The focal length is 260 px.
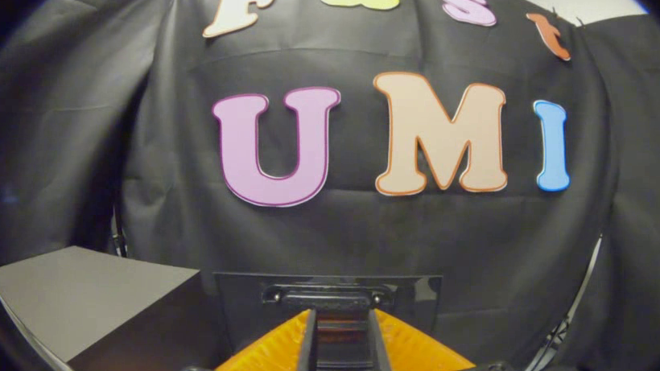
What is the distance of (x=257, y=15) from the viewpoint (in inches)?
22.97

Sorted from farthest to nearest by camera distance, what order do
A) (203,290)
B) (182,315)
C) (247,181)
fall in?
1. (247,181)
2. (203,290)
3. (182,315)

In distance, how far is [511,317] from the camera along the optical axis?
1.790 feet

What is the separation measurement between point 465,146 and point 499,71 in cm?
28.5

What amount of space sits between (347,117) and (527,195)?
496mm

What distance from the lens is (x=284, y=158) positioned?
1.885 feet

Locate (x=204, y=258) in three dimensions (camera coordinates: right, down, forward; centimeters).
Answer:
(-33.6, 21.3, 61.6)

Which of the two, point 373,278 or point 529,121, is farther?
point 529,121

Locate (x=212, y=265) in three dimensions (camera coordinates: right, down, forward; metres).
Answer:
(-0.314, 0.235, 0.615)

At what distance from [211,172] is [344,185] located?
12.79 inches

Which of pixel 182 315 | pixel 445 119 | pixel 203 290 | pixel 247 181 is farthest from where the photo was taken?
pixel 247 181

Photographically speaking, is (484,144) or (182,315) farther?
(484,144)

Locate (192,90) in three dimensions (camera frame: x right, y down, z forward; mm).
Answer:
(-370, -299, 600)

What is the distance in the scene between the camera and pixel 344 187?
0.557 m

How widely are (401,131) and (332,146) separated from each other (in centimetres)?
14.6

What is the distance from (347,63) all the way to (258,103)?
227 millimetres

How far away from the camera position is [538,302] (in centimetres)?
53.6

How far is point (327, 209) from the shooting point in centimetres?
56.8

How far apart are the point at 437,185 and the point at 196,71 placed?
70.5 cm

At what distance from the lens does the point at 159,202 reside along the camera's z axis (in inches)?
23.80

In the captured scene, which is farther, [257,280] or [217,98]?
[217,98]

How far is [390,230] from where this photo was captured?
0.558m

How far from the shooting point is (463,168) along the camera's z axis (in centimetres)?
52.3
